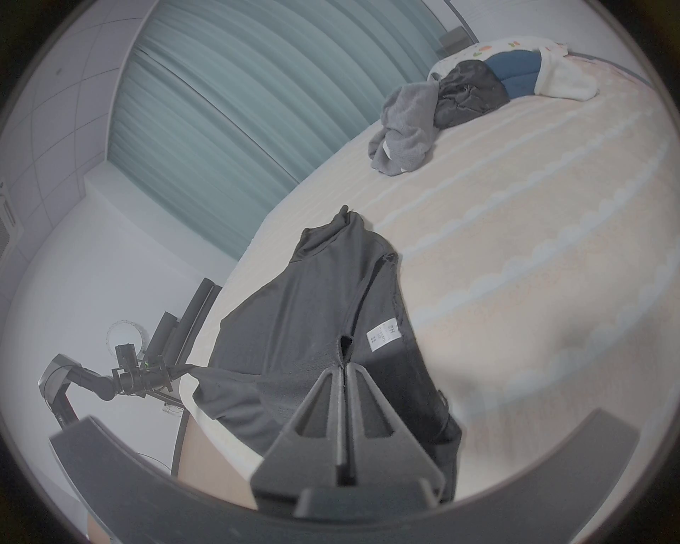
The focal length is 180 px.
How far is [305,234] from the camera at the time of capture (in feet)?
1.290

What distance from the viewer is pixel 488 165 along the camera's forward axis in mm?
169

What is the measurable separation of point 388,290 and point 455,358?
0.090 metres

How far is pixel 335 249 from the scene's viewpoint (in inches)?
11.38

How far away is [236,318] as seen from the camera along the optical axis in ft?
1.535

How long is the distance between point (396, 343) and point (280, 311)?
0.219 meters

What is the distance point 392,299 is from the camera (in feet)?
0.566

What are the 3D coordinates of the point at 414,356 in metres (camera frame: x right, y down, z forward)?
(0.057, 0.064, 0.127)

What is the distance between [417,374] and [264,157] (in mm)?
1858

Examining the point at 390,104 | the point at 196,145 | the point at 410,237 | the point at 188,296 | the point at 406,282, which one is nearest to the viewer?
the point at 406,282

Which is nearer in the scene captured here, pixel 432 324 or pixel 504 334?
pixel 504 334

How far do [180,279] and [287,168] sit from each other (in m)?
1.852

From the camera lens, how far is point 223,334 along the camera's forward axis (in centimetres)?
47.6

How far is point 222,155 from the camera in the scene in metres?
1.395

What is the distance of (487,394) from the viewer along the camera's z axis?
0.266 ft

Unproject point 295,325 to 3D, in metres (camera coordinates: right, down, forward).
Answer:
(-0.063, 0.076, 0.255)

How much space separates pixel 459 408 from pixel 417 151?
0.334 m

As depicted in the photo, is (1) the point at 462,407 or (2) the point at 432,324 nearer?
(1) the point at 462,407

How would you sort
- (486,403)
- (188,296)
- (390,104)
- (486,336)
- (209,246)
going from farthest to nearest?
(209,246) > (188,296) > (390,104) > (486,336) > (486,403)

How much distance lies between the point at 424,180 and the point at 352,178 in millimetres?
283

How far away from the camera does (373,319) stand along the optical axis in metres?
0.175

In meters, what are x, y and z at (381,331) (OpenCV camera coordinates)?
(0.038, 0.054, 0.161)

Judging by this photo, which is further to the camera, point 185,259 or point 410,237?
point 185,259
